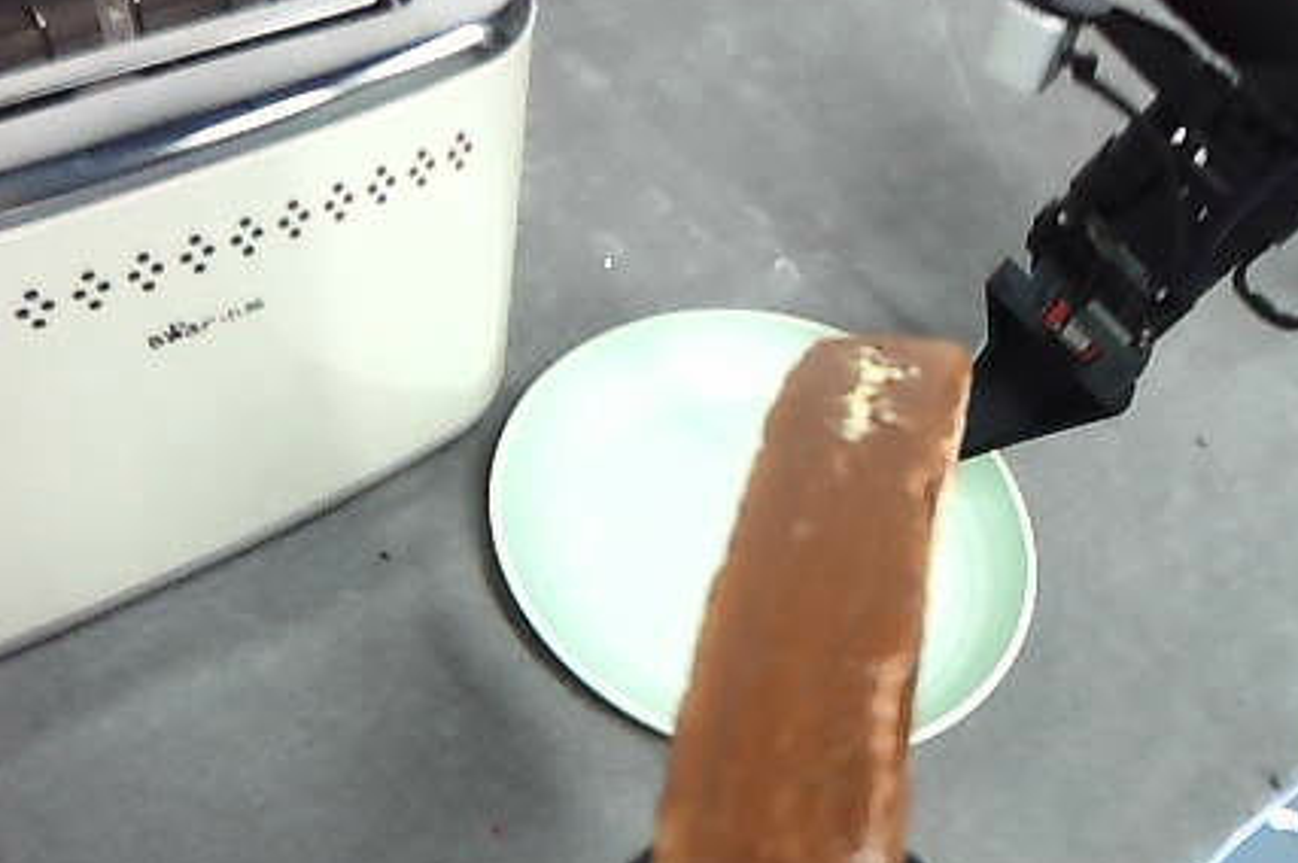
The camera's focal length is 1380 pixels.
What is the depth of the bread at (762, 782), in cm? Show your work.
Physical span ≈ 1.6 cm
Edges: (671, 771), (906, 801)
Span in pixels = √((906 - 671)² + (801 - 771)²) = 237 px
Depth = focal length × physical span / span in pixels = 1380 × 1.6 / 237 = 9.3 cm
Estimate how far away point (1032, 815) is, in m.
0.479
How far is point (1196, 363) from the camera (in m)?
0.633
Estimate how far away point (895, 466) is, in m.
0.107
